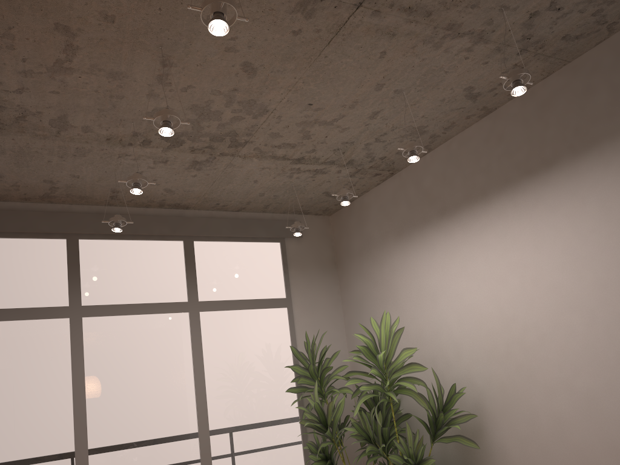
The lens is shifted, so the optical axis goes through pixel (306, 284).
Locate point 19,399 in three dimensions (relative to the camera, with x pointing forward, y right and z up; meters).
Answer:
(4.21, -2.26, -0.91)

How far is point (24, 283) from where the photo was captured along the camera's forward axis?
4.40 meters

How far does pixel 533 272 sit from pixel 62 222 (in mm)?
3785

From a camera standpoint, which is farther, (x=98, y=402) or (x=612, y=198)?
(x=98, y=402)

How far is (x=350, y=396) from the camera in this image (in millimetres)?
5580

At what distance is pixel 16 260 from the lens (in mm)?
4404

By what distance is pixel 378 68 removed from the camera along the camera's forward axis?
3135 mm

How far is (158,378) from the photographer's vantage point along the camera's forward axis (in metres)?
4.73

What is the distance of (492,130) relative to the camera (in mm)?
3872

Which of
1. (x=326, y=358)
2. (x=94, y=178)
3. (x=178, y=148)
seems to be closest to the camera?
(x=178, y=148)

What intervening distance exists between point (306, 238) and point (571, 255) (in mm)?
2927

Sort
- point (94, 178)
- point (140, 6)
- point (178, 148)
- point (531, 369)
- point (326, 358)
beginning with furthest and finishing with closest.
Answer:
point (326, 358) > point (94, 178) > point (178, 148) > point (531, 369) > point (140, 6)

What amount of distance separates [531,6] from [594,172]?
3.43 ft

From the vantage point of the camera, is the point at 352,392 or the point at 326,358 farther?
the point at 326,358

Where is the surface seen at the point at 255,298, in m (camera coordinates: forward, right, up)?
(5.31, -0.51, -0.14)

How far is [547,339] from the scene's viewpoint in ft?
11.5

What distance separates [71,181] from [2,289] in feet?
3.44

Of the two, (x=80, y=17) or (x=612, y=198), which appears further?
(x=612, y=198)

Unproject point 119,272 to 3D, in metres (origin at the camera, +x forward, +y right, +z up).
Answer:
(4.76, -1.66, 0.11)

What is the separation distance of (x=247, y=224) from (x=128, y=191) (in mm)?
1262

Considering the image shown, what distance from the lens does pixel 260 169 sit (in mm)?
4419

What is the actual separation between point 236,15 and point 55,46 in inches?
47.1

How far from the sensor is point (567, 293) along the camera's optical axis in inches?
133
